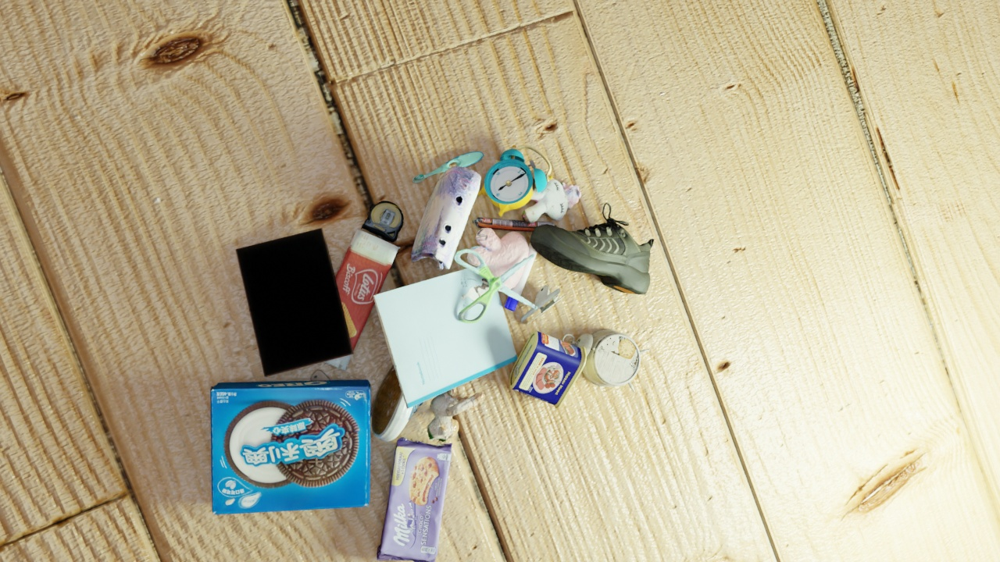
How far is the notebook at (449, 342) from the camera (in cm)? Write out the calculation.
Edges: (389, 353), (507, 316)
Real span across the view ≈ 19.9 cm
Span in pixels = sqrt((507 - 389)^2 + (353 - 316)^2) = 124 px
Focal length ≈ 720 px
Depth = focal length * real span / span in pixels = 720 * 19.9 / 124 = 115.5 cm
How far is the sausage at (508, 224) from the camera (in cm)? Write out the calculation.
Edges: (474, 219), (554, 225)
Real span across the view ≈ 13.9 cm
Span in pixels = sqrt((554 - 474)^2 + (225 - 219)^2) = 80 px
Depth = focal length * real span / span in pixels = 720 * 13.9 / 80 = 125.1 cm
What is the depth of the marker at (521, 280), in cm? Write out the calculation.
Edges: (530, 246), (505, 309)
Real span across the view ≈ 11.8 cm
Span in pixels = sqrt((530 - 505)^2 + (309 - 246)^2) = 68 px
Depth = focal length * real span / span in pixels = 720 * 11.8 / 68 = 124.9 cm
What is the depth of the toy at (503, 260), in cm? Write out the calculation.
Edges: (471, 248), (530, 270)
Real span across the view ≈ 10.6 cm
Span in pixels = sqrt((530 - 471)^2 + (270 - 248)^2) = 63 px
Depth = focal length * real span / span in pixels = 720 * 10.6 / 63 = 121.1 cm
